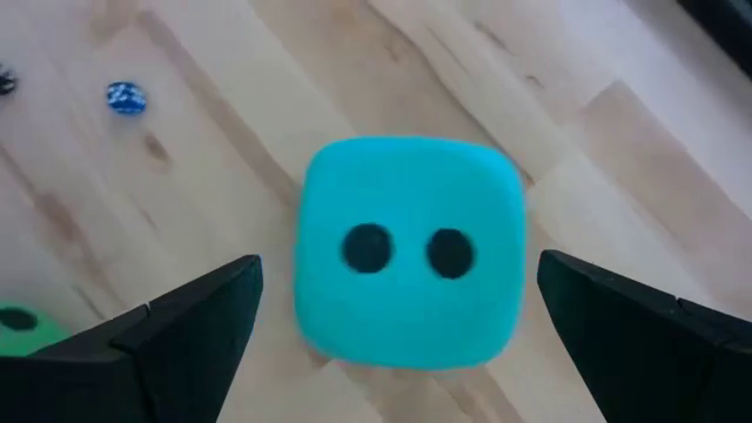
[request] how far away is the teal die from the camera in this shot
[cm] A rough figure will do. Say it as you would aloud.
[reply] thirteen centimetres
